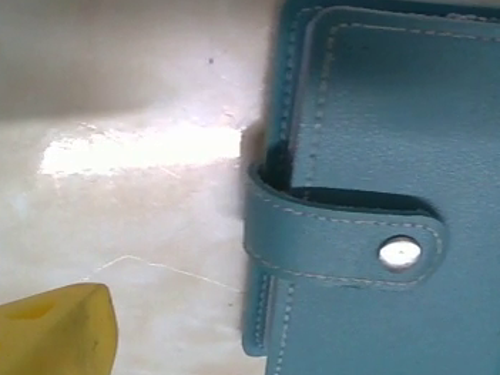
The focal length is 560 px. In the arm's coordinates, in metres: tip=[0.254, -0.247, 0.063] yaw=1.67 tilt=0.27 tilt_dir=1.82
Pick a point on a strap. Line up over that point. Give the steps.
Strap: pixel (302, 240)
Spot straight below the gripper: (276, 208)
Error right in the picture ≈ 0.005 m
Error up in the picture ≈ -0.008 m
Picture right, in the arm's axes = (cos(yaw), sin(yaw)) = (cos(1.67), sin(1.67)) = (-0.099, 0.995)
Picture up, in the arm's axes = (-sin(yaw), cos(yaw)) = (-0.995, -0.099)
Move = error right × picture right + error up × picture up = 0.005 × (-0.099, 0.995) + (-0.008) × (-0.995, -0.099) = (0.007, 0.006) m
New position = tip + move = (0.254, -0.247) + (0.007, 0.006) = (0.261, -0.241) m
Distance to move = √(0.007² + 0.006²) = 0.009 m
Already lined up (within 0.02 m)? 0.009 < 0.02, so yes
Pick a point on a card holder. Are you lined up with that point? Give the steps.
Card holder: pixel (429, 126)
Spot straight below the gripper: (276, 208)
Error right in the picture ≈ 0.032 m
Error up in the picture ≈ 0.018 m
Picture right, in the arm's axes = (cos(yaw), sin(yaw)) = (cos(1.67), sin(1.67)) = (-0.099, 0.995)
Picture up, in the arm's axes = (-sin(yaw), cos(yaw)) = (-0.995, -0.099)
Move = error right × picture right + error up × picture up = 0.032 × (-0.099, 0.995) + 0.018 × (-0.995, -0.099) = (-0.021, 0.030) m
New position = tip + move = (0.254, -0.247) + (-0.021, 0.030) = (0.233, -0.217) m
Distance to move = √((-0.021)² + 0.030²) = 0.037 m
Lined up (within 0.02 m)? 0.037 ≥ 0.02, so no
